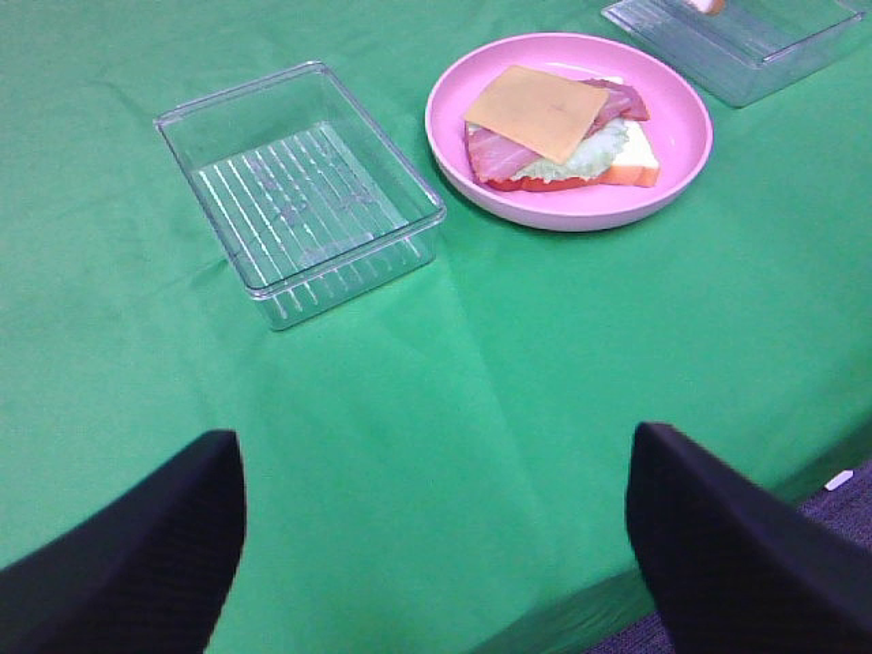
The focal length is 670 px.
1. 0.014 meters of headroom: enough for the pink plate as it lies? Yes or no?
no
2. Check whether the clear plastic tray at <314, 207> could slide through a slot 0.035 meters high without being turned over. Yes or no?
no
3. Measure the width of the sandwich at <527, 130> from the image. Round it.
0.13 meters
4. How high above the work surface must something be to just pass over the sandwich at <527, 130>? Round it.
0.03 meters
